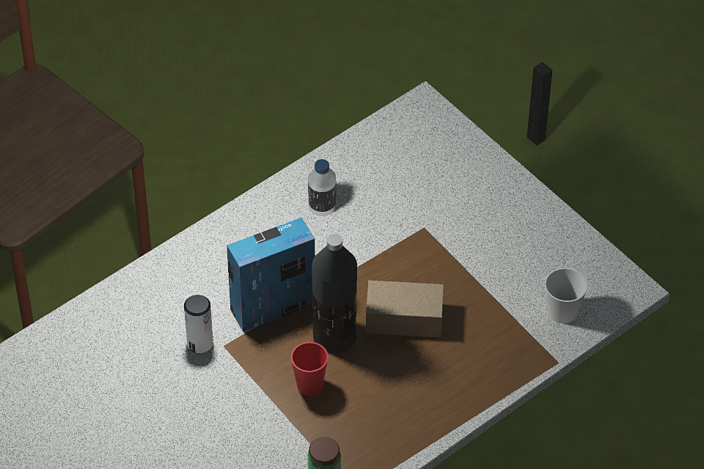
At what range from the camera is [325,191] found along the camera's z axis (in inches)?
192.87

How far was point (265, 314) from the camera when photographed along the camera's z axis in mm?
4761

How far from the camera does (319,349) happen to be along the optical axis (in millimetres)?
4636

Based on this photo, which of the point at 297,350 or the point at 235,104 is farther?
the point at 235,104

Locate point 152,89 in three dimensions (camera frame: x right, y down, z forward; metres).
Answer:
(-0.535, -0.389, 6.319)

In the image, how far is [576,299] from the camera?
4713 millimetres

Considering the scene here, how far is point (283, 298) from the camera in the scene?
186.96 inches

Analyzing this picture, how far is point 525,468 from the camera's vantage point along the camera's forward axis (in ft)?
18.256

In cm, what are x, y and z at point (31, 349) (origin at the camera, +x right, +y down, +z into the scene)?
(-64.5, 23.3, 473.8)

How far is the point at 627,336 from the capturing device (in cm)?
581.0

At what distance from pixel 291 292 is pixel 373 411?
11.91 inches

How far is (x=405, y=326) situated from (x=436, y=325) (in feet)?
0.206

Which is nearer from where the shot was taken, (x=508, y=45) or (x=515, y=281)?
(x=515, y=281)

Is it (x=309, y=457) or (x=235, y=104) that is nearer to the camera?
(x=309, y=457)

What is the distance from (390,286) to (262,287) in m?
0.266

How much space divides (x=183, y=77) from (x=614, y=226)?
1.240 metres

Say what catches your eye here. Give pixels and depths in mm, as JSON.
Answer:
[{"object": "box", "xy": [270, 273], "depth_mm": 4667}]

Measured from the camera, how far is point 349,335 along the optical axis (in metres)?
4.708
